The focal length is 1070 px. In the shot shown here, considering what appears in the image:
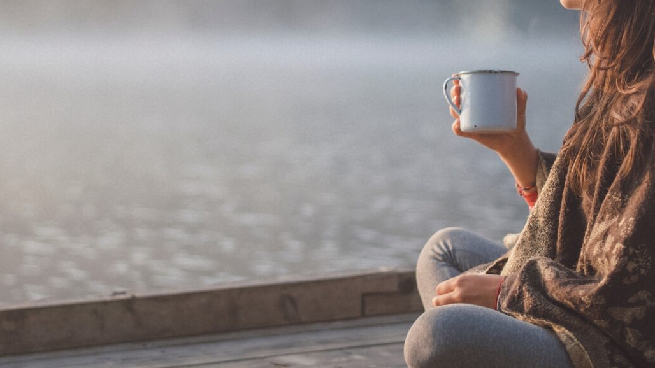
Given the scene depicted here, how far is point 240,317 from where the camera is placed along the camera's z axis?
2656 millimetres

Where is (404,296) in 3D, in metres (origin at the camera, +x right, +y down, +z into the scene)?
(0.20, 0.28, 2.81)

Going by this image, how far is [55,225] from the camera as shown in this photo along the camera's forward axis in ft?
79.2

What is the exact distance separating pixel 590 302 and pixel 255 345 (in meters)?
1.19

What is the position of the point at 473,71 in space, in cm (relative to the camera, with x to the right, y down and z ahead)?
(21, -16, 154)

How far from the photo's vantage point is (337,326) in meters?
2.70

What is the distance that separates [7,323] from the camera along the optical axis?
2.45m

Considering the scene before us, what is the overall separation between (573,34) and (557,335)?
0.44m

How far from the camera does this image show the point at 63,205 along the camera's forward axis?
27035 millimetres

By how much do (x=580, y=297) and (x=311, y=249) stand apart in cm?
1802

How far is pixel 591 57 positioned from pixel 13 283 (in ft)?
56.2

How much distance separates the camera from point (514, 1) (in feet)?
177

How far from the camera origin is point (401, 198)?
24972 millimetres

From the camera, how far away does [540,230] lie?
1621 millimetres

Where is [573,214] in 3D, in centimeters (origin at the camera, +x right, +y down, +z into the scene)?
(36, 4, 159)

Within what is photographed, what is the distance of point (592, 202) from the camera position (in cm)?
154

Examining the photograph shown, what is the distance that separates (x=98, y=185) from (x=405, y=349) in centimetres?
2980

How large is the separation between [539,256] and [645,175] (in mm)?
220
